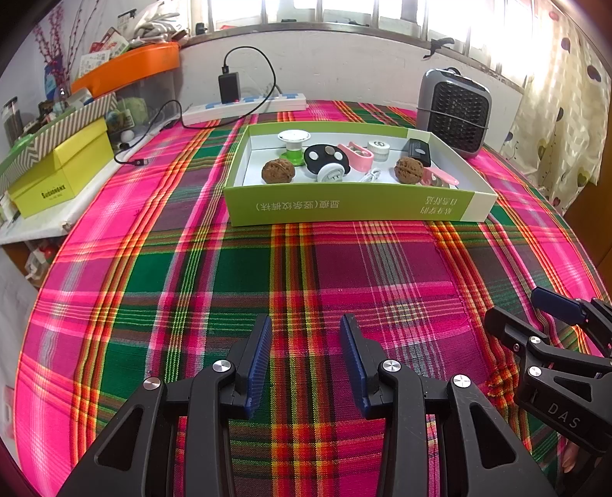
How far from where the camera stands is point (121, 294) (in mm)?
135

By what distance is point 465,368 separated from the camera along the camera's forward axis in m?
0.10

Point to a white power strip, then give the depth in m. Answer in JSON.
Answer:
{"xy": [244, 106], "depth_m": 0.395}

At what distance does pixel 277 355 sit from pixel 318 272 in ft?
0.20

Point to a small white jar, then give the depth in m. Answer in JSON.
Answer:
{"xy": [378, 149], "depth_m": 0.245}

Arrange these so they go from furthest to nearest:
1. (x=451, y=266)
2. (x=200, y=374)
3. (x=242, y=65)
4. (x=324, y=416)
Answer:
(x=242, y=65), (x=451, y=266), (x=324, y=416), (x=200, y=374)

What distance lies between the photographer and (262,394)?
0.329 ft

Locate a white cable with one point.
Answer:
(370, 176)

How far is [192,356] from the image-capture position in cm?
11.1

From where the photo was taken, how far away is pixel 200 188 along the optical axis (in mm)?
220

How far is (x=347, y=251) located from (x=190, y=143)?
0.30 m

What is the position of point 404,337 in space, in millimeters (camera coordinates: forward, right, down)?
(121, 56, 50)

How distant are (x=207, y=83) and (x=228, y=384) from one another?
2.233 ft

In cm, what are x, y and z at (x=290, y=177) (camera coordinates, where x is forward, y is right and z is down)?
(20.2, -1.4, -6.2)

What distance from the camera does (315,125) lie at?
10.10 inches

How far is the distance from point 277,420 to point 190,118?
50.7 centimetres

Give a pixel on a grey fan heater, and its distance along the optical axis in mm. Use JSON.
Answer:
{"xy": [454, 112], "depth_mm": 251}

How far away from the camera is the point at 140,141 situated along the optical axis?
0.37 metres

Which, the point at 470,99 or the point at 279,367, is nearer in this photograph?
the point at 279,367

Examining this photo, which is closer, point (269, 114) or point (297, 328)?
point (297, 328)

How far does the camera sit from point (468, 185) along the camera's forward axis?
209 millimetres
